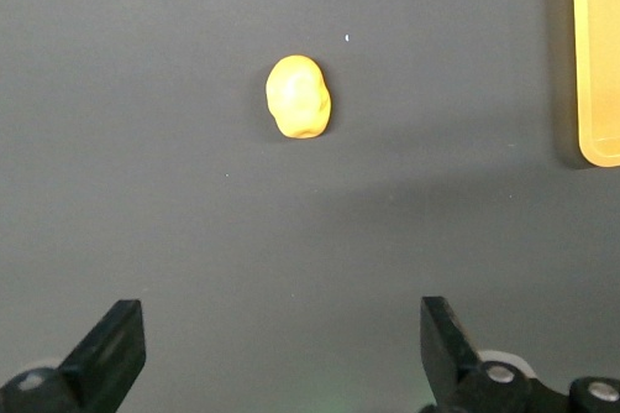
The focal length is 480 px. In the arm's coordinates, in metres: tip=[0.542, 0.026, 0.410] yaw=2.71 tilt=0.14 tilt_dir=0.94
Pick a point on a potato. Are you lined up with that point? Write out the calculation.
Potato: at (299, 97)
Spot straight below the gripper: (313, 128)
Offset right in the image ≈ -0.014 m
Offset up in the image ≈ 0.036 m
Image right, in the arm's axes = (cos(yaw), sin(yaw)) = (cos(2.71), sin(2.71)) = (-0.908, 0.418)
Image up, in the arm's axes = (-sin(yaw), cos(yaw)) = (-0.418, -0.908)
Move = offset right × image right + offset up × image up = -0.014 × (-0.908, 0.418) + 0.036 × (-0.418, -0.908) = (-0.002, -0.039) m
New position = tip + move = (0.542, 0.026) + (-0.002, -0.039) = (0.540, -0.013) m
Length of the move = √((-0.002)² + (-0.039)²) = 0.039 m
Lined up (within 0.02 m)? 0.039 ≥ 0.02, so no
